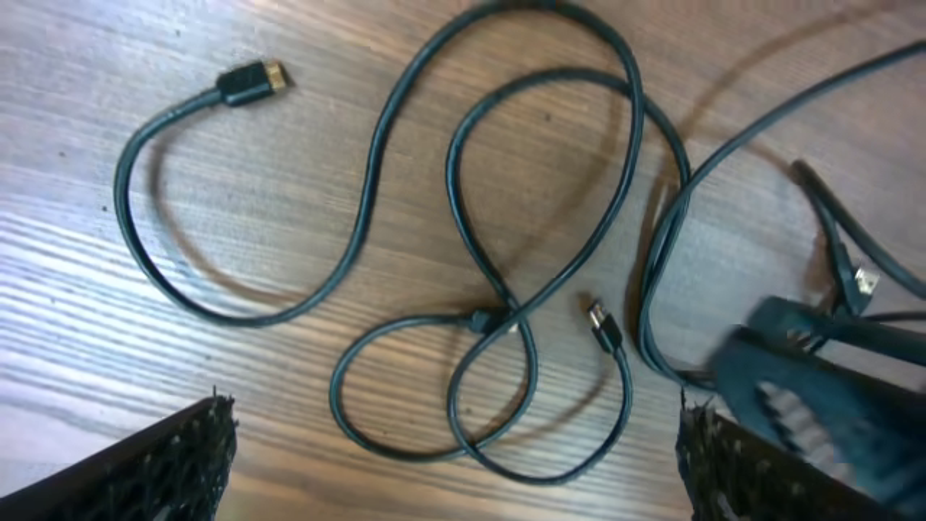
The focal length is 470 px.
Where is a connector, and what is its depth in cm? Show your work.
Location: (252, 81)
Opposite edges: (221, 93), (284, 70)
Size in the image = √((284 - 221)² + (93 - 70)²) = 67 px
True size ≈ 2.8 cm
Depth = focal length × true size / size in the image = 470 × 2.8 / 67 = 19.6 cm
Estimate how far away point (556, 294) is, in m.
0.269
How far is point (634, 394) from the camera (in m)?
0.305
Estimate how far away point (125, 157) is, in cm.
20.7
